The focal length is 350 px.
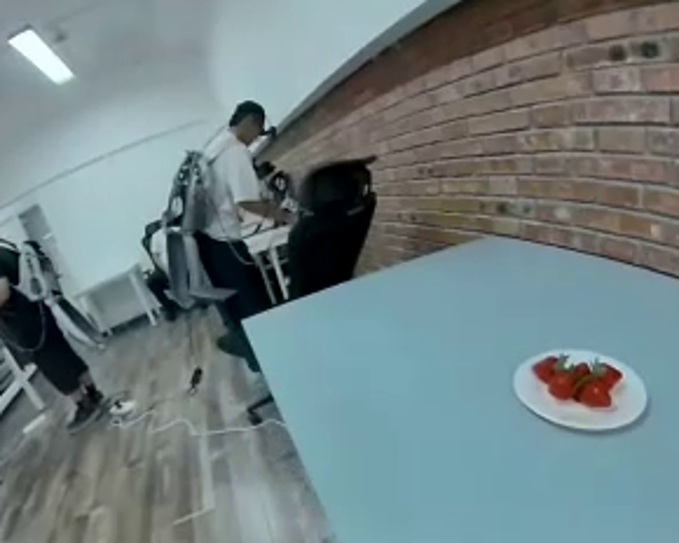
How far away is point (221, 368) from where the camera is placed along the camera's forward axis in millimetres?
2324

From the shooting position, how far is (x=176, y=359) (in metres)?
2.729

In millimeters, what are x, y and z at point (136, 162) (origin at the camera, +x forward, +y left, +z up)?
(4044, 2349, 1414)

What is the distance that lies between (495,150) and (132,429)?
2322mm

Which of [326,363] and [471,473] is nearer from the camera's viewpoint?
[471,473]

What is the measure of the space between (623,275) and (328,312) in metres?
0.624

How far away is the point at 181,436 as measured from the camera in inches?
64.73

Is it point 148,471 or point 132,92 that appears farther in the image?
point 132,92

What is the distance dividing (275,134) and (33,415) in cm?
331.7

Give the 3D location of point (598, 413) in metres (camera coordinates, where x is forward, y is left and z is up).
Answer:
(0.296, -0.270, -0.126)

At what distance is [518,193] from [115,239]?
4.410 metres

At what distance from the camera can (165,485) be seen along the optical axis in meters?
1.301

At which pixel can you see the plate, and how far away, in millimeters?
[579,389], 322 millimeters

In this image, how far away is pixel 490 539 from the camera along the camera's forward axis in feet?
0.677

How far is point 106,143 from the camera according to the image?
3888 mm

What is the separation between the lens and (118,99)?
12.615ft

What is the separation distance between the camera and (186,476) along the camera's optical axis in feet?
4.372
